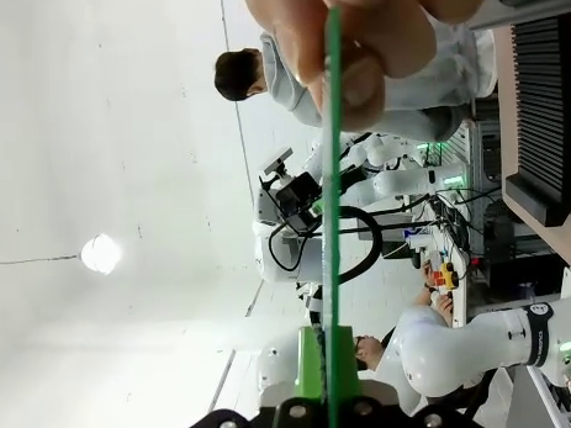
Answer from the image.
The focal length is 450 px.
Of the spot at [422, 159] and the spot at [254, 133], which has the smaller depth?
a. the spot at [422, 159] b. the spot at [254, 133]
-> a. the spot at [422, 159]
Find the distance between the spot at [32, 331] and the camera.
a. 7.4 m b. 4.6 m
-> b. 4.6 m
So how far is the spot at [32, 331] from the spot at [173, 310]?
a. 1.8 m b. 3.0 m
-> a. 1.8 m
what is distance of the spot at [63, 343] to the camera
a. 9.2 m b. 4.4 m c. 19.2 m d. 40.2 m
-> b. 4.4 m
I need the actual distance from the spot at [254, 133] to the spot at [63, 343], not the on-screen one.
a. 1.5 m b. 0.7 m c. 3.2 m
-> c. 3.2 m
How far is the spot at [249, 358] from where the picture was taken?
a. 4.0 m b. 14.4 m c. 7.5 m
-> a. 4.0 m
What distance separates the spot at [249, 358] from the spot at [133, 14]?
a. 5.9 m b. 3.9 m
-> b. 3.9 m
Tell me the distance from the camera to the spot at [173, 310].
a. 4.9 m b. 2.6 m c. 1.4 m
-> a. 4.9 m
